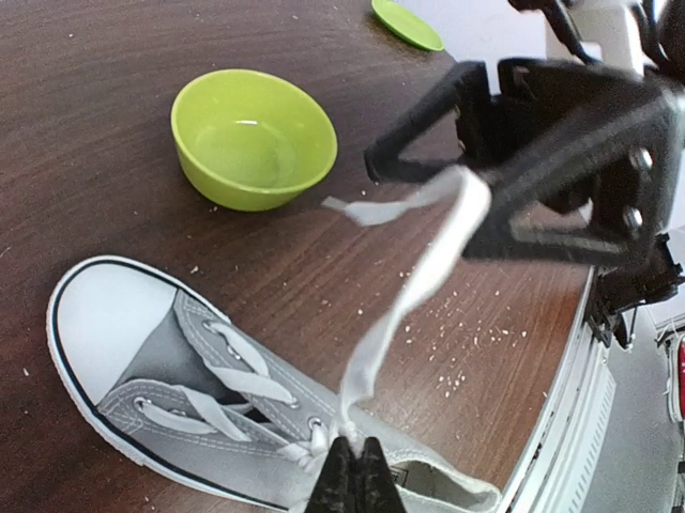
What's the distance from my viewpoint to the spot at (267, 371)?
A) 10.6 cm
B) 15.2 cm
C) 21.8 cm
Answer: B
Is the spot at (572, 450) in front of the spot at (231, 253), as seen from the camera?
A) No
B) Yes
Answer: A
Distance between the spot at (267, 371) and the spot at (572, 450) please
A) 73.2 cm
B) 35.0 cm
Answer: B
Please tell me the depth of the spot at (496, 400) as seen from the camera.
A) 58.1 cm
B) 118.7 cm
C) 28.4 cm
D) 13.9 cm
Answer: C
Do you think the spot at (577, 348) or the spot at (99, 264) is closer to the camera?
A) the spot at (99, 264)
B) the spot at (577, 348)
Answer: A
